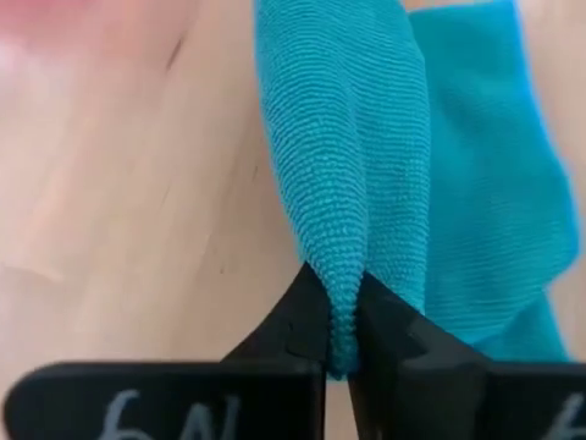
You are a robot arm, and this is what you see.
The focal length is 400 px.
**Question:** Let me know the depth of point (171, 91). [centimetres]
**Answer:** 19.8 cm

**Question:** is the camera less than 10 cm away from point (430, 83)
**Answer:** no

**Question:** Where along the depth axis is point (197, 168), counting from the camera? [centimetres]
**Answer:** 18.1 cm

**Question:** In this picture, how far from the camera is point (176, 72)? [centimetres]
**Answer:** 20.1 cm

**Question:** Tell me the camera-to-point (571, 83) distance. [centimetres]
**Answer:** 16.1 cm

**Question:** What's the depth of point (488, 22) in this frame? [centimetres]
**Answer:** 16.6 cm

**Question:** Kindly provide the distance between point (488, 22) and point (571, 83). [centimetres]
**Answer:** 4.3 cm

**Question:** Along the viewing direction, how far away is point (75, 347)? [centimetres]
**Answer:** 16.5 cm

